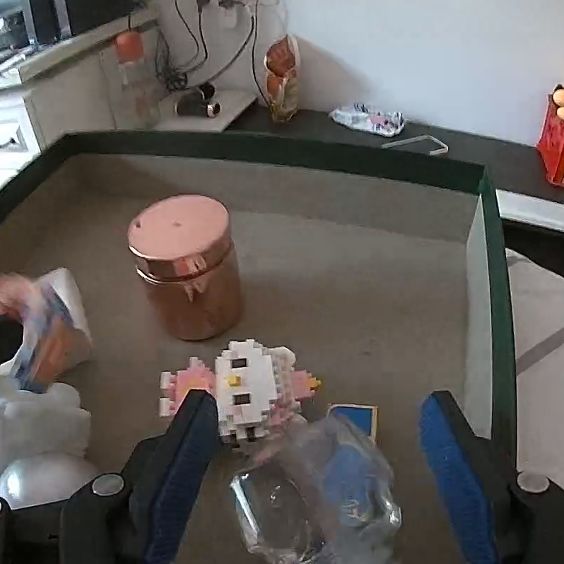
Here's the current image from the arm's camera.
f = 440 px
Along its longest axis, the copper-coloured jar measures 7 cm.
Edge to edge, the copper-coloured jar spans 4 cm.
